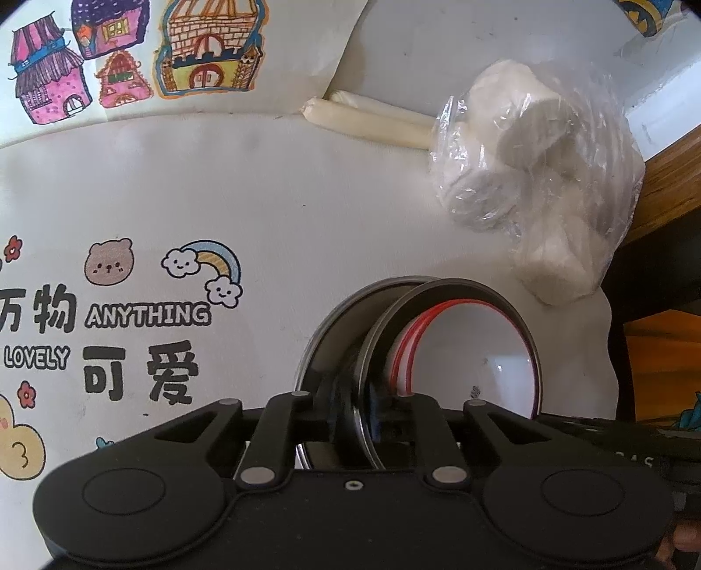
the surface at [594, 401] depth value: 28.2 cm
the surface at [585, 275] depth value: 21.6 cm
the surface at [261, 311] depth value: 20.2 cm
the surface at [289, 428] depth value: 8.0 cm
the surface at [389, 57] depth value: 20.9 cm
the surface at [445, 196] depth value: 24.9 cm
the surface at [445, 196]–the surface at [389, 57] distance: 12.6 cm
the surface at [393, 402] distance from lens: 10.7 cm
